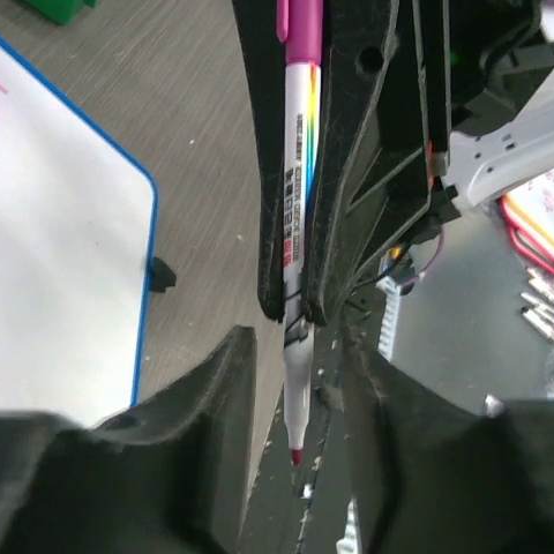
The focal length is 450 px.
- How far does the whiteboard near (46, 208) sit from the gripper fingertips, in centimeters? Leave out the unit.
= 21.6
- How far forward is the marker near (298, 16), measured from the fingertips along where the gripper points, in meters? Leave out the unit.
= 0.066
